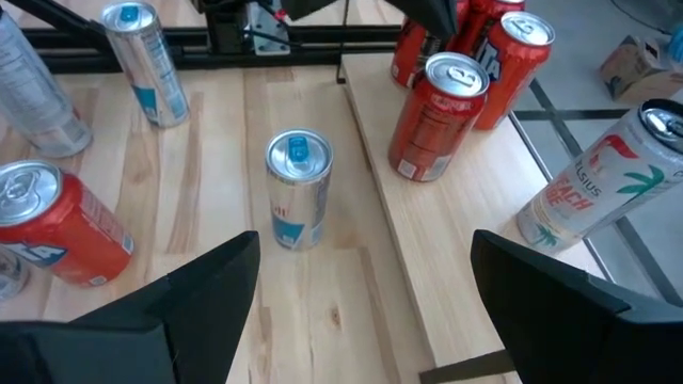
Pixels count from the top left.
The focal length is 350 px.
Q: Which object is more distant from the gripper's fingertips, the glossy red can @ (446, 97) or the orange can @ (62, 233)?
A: orange can
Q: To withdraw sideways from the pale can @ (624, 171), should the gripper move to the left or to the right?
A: left
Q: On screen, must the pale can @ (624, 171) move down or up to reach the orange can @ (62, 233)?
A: down
